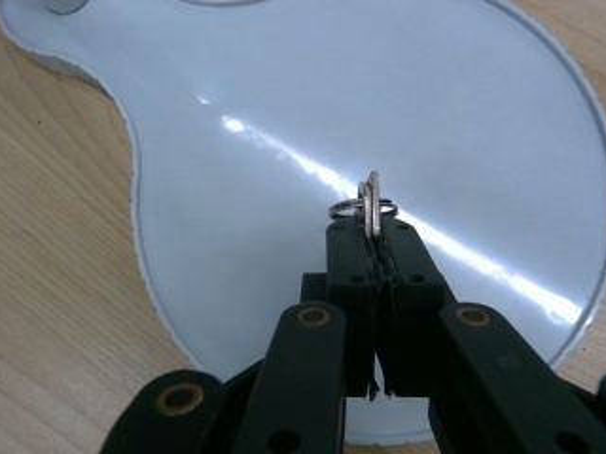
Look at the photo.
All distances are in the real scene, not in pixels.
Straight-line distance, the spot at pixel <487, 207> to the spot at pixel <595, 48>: 7.9 centimeters.
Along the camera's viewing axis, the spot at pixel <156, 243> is 15.0 centimeters out.
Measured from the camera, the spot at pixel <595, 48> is 14.8 centimeters away.
